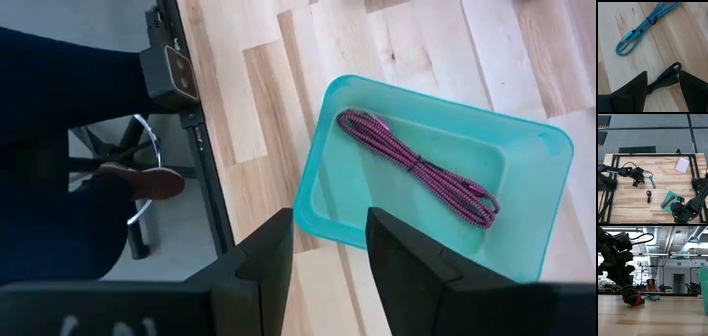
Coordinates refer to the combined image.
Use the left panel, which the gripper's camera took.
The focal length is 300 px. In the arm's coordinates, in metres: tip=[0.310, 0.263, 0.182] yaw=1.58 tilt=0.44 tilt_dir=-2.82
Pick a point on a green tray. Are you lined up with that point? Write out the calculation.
Green tray: pixel (521, 148)
Going straight down, the gripper lands at: (340, 198)
Offset right in the picture ~ 0.159 m
Offset up in the picture ~ 0.045 m
Picture right, in the arm's axes = (cos(yaw), sin(yaw)) = (cos(1.58), sin(1.58)) = (-0.009, 1.000)
Picture up, in the arm's axes = (-sin(yaw), cos(yaw)) = (-1.000, -0.009)
Move = offset right * picture right + offset up * picture up = 0.159 * (-0.009, 1.000) + 0.045 * (-1.000, -0.009) = (-0.046, 0.159) m
New position = tip + move = (0.310, 0.263) + (-0.046, 0.159) = (0.264, 0.422) m
Length of the move = sqrt((-0.046)**2 + 0.159**2) = 0.166 m
Lined up (within 0.02 m)? 0.166 >= 0.02, so no
